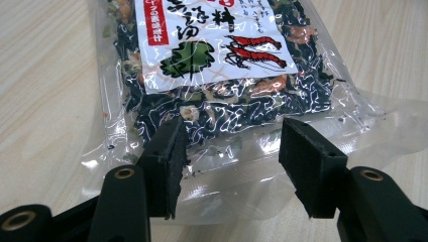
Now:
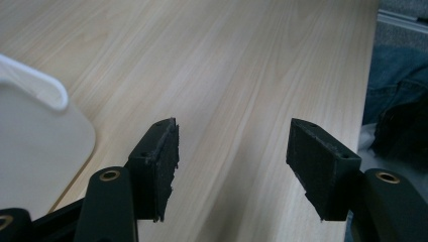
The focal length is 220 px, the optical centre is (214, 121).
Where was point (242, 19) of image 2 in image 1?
[261, 174]
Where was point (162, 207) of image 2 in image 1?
on the gripper
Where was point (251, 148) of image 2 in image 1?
out of view
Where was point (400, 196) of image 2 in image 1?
on the gripper
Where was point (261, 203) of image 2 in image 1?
out of view
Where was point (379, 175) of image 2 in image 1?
on the gripper
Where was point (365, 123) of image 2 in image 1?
out of view
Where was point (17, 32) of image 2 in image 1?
out of view
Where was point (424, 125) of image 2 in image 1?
out of view
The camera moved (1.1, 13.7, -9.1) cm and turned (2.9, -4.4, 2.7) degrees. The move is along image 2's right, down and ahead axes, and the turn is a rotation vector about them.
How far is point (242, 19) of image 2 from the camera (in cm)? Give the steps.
Same point in image 1: (261, 174)
Lens distortion: small
Without the rotation = (261, 174) rotated by (-2.9, 4.4, -2.7) degrees = (283, 184)
Disparity in y = 184 − 19 = 165 px
Pixels from centre = 184 − 121 = 63 px
Depth = (focal length × move down − pixels from centre × move ahead) / disparity = (220 × 13.7 − 63 × (-9.1)) / 165 = (3014 − (-573.3)) / 165 = 3587.3 / 165 = 21.7 cm
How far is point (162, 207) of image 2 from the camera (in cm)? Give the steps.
Same point in image 1: it moves with the camera, so can't triangulate
Depth by eye ≈ 7.6 cm
